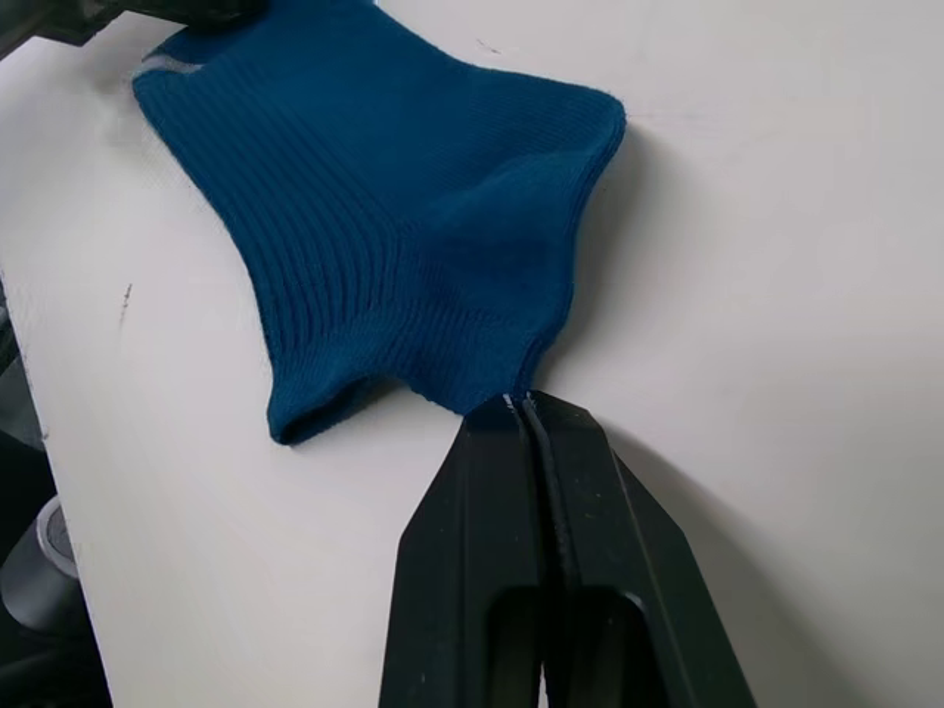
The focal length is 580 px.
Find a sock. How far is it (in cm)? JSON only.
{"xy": [398, 188], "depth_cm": 13.1}
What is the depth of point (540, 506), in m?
0.068
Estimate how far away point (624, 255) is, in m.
0.105
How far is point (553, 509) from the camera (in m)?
0.065
